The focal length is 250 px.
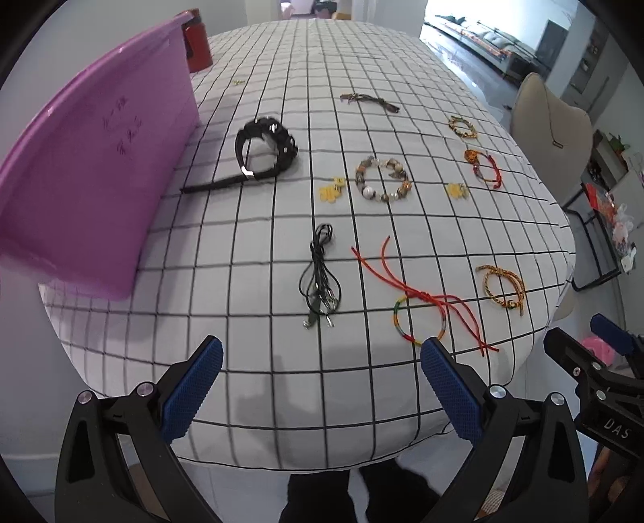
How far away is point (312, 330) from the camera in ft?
0.641

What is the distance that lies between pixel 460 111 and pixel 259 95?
0.364 metres

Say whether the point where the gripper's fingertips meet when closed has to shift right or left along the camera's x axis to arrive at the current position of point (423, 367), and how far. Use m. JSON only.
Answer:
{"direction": "right", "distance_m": 0.050}

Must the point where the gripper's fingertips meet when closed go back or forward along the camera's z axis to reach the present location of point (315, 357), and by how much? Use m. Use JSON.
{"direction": "forward", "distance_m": 0.057}

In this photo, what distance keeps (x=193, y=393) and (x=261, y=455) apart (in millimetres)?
129

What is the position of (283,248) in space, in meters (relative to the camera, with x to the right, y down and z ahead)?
(-0.035, -0.019, 0.222)

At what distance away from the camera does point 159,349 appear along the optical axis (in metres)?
0.183

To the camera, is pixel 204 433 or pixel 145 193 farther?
pixel 145 193

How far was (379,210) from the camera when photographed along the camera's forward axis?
240mm

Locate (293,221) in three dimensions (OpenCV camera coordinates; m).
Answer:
(-0.028, -0.046, 0.233)

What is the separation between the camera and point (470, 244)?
0.229m

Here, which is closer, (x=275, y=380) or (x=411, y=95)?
(x=275, y=380)

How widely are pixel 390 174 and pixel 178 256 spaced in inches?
9.66

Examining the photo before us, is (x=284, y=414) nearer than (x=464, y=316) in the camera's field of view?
Yes

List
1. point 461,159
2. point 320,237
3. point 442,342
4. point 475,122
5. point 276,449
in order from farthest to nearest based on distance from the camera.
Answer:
1. point 475,122
2. point 461,159
3. point 320,237
4. point 442,342
5. point 276,449

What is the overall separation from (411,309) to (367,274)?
50 millimetres

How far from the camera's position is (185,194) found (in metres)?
0.247

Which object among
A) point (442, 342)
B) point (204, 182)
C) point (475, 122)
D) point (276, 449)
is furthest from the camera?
point (475, 122)

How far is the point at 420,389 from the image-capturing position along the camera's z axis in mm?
177

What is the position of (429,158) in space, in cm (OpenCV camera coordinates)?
(14.0, -14.4, 27.5)

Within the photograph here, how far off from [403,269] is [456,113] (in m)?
0.351

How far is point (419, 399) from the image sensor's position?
174 mm

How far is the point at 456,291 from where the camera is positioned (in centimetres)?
21.0

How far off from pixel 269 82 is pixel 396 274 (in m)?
0.407

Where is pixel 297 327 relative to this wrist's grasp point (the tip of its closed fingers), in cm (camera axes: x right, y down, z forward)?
(-2.0, 1.2, 6.5)

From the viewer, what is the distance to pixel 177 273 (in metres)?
0.211

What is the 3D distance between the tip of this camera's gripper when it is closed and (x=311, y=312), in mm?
69
